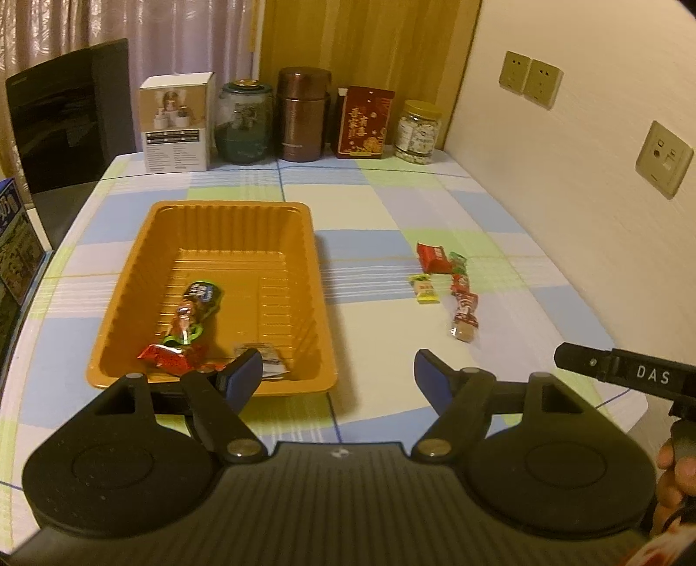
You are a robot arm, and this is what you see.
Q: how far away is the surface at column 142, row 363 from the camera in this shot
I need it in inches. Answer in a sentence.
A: Measured from the camera, the surface at column 142, row 363 is 10.6 in away.
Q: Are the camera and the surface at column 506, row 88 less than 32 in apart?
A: yep
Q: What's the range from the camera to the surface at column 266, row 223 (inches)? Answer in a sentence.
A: The camera sees the surface at column 266, row 223 at a depth of 16.5 in.
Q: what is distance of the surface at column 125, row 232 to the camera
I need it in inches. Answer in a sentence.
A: The scene depth at the surface at column 125, row 232 is 16.6 in.
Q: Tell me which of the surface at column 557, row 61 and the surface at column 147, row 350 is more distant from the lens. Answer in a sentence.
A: Given the surface at column 557, row 61 and the surface at column 147, row 350, the farther one from the lens is the surface at column 557, row 61.
